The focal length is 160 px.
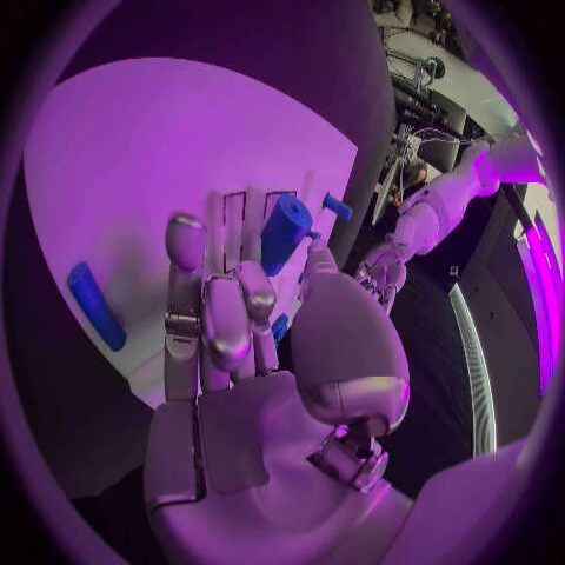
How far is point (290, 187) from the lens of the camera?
15.9 cm

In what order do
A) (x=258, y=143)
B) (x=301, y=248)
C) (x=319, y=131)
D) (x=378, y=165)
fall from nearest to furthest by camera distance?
(x=258, y=143)
(x=319, y=131)
(x=301, y=248)
(x=378, y=165)

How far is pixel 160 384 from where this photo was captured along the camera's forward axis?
13.2 centimetres

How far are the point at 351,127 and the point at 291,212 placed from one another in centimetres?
21.2

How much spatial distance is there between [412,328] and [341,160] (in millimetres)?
1438

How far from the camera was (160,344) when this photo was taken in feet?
0.381

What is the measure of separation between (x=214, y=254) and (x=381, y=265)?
0.366m

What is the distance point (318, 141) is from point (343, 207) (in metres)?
0.082

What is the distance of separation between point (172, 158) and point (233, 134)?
4.4cm

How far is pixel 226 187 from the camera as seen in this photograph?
107 millimetres

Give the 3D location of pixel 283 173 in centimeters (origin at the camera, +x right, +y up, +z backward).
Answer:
(0.4, 8.6, -14.3)

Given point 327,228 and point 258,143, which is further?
point 327,228

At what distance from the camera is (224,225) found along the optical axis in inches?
4.30

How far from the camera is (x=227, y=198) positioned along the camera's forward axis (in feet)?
0.331

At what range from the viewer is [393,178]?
118.2cm

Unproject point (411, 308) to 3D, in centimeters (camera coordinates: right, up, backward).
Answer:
(130.0, -21.2, -122.7)

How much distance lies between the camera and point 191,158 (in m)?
0.077

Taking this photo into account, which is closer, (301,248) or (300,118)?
(300,118)

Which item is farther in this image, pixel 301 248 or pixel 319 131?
pixel 301 248

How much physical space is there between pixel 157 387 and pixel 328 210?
12.87 inches

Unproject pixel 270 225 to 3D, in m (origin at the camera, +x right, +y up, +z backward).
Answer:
(-0.007, 0.038, -0.129)

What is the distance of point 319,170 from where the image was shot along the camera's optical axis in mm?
185

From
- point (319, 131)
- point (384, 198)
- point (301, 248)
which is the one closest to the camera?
point (319, 131)
